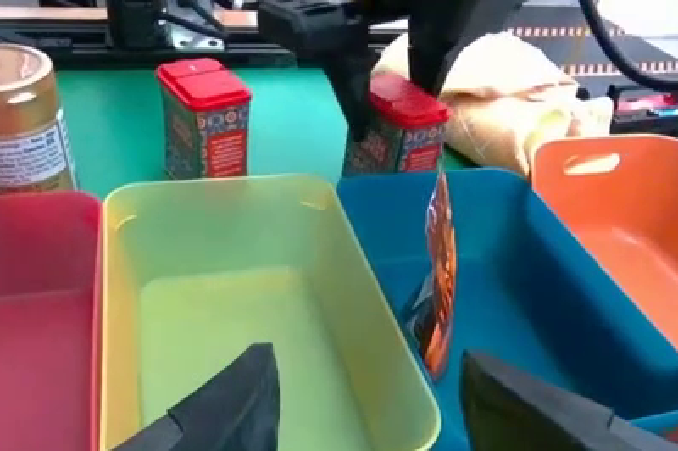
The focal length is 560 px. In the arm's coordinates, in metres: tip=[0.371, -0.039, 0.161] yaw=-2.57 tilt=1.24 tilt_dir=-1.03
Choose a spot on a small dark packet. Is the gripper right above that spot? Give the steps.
Small dark packet: pixel (438, 280)
Spot straight below the gripper: below the picture
Gap right in the picture ≈ 0.045 m
Gap up in the picture ≈ 0.104 m
Picture right, in the arm's axes = (cos(yaw), sin(yaw)) = (cos(-2.57), sin(-2.57)) = (-0.841, -0.541)
Picture up, in the arm's axes = (-sin(yaw), cos(yaw)) = (0.541, -0.841)
Move = gap right · picture right + gap up · picture up = 0.045 · (-0.841, -0.541) + 0.104 · (0.541, -0.841) = (0.018, -0.112) m
New position = tip + move = (0.371, -0.039) + (0.018, -0.112) = (0.389, -0.151) m
Length of the move = √(0.018² + (-0.112)²) = 0.113 m
Lined up (within 0.02 m)? 0.113 ≥ 0.02, so no
